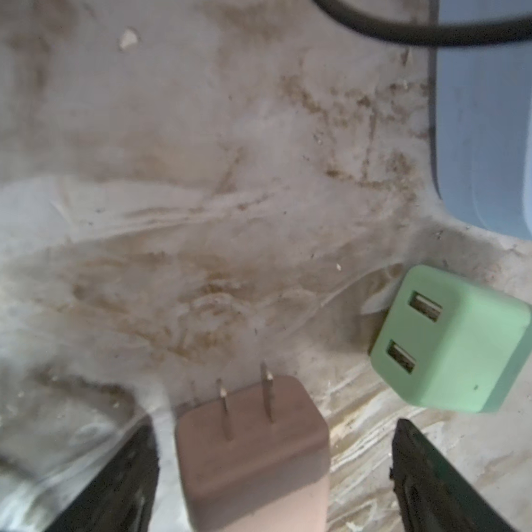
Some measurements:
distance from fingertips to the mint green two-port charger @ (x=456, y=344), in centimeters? About 6.2 centimeters.
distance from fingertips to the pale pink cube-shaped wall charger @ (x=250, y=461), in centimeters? About 2.0 centimeters.
